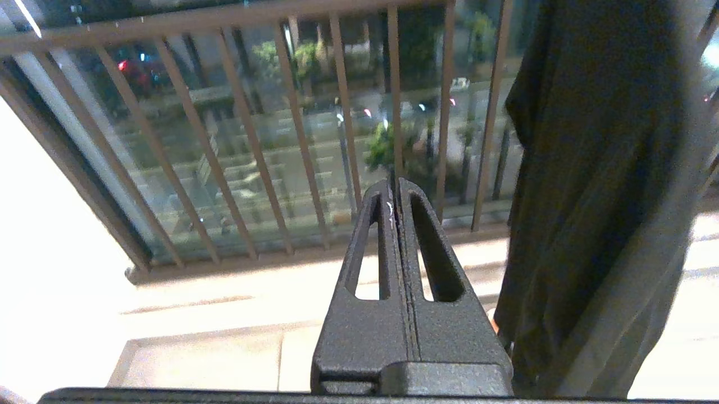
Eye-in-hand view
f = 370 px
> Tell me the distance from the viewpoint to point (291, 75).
Maybe 875 mm.
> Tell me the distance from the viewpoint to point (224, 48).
Maybe 816 mm.
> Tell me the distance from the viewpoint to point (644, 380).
Maybe 1140 mm.
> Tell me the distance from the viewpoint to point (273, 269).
Maybe 1272 mm.
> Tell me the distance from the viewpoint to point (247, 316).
Maybe 1336 mm.
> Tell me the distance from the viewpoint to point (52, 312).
Maybe 1044 mm.
